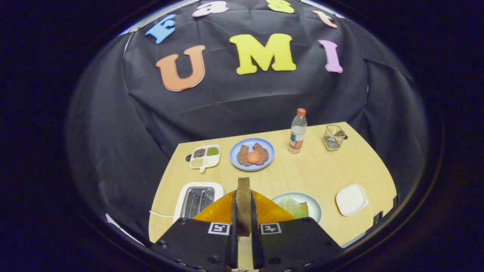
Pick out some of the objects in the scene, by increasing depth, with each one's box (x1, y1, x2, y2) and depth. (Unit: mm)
- light green plate: [271, 192, 322, 223]; 271 mm
- clear plastic bottle: [288, 108, 307, 153]; 430 mm
- wire basket: [323, 125, 346, 151]; 444 mm
- red tomato slice: [247, 150, 260, 164]; 519 mm
- colorful letter: [156, 45, 205, 91]; 537 mm
- white compartment tray: [190, 144, 221, 173]; 541 mm
- brown meat piece: [237, 145, 253, 166]; 544 mm
- brown meat piece: [253, 143, 269, 165]; 544 mm
- blue plate: [229, 138, 275, 171]; 621 mm

